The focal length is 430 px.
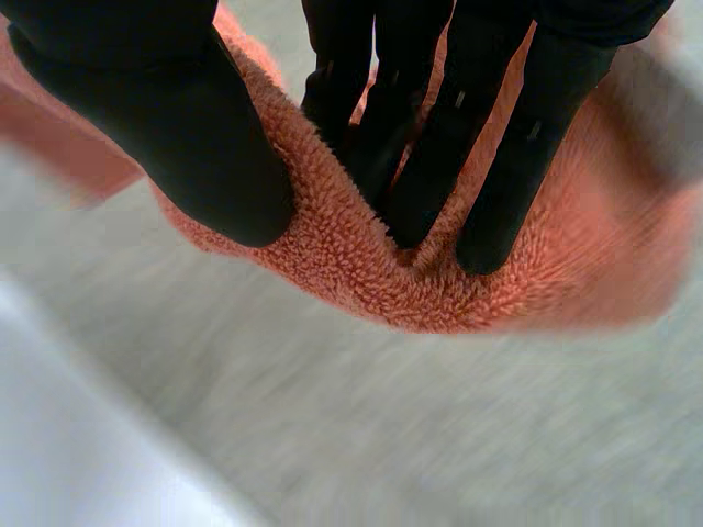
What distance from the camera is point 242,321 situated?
58.2 centimetres

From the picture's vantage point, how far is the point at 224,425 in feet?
1.839

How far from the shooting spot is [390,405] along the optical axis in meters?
0.529

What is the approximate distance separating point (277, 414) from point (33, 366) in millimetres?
306

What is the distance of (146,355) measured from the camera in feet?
1.960

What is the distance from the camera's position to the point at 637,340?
0.494 m

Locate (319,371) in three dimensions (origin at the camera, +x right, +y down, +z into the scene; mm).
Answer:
(-36, 142, 551)

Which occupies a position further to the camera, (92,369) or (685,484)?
(92,369)

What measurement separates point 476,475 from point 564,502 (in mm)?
97

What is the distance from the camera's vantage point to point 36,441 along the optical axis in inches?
16.78

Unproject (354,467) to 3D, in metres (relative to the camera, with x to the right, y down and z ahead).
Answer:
(0.008, 0.252, 0.524)

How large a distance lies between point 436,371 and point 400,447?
0.100 m

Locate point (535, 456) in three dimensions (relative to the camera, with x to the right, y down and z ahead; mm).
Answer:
(215, 225, 492)

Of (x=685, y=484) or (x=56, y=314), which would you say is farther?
(x=56, y=314)

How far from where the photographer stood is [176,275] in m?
0.611

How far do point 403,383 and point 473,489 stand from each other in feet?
0.463

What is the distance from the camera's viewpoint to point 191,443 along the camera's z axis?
56.3 cm

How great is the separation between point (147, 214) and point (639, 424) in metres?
0.688

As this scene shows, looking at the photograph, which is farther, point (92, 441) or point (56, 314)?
point (56, 314)

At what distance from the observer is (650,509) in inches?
18.24

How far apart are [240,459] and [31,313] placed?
0.384 meters
